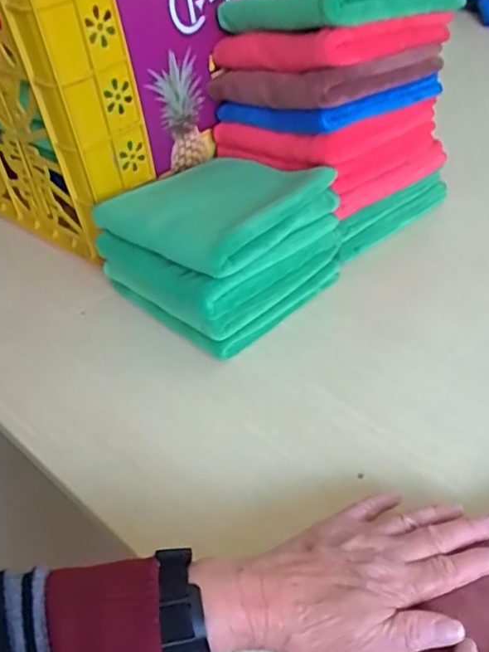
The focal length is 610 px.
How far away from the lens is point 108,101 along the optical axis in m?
0.603

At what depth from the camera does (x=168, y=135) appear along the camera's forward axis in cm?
67.5

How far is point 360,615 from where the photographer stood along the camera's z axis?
0.320 m

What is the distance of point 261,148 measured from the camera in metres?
0.651

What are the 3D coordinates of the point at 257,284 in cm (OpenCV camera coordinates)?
(1.1, -3.4, 54.1)

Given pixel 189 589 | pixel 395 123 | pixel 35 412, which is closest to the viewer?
pixel 189 589

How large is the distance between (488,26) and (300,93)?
0.777 meters

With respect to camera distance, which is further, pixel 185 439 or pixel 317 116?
pixel 317 116

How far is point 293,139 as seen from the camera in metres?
0.605

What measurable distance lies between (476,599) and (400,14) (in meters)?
0.513

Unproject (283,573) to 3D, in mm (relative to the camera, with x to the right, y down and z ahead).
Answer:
(22, 143, 339)

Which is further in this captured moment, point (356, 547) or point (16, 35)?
point (16, 35)

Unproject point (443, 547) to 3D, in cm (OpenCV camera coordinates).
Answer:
(12.2, 13.5, 36.2)

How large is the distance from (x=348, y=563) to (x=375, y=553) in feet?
0.065

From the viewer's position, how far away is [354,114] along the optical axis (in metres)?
0.593

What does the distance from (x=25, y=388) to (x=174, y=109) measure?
1.065 ft

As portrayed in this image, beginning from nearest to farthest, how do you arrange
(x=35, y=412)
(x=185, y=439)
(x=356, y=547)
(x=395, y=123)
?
1. (x=356, y=547)
2. (x=185, y=439)
3. (x=35, y=412)
4. (x=395, y=123)

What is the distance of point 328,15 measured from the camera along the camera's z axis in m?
0.536

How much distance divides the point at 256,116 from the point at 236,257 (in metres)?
0.212

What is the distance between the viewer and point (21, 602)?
30.5 cm

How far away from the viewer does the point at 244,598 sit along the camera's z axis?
1.062 ft

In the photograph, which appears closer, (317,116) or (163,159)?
(317,116)

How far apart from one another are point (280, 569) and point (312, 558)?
0.067ft
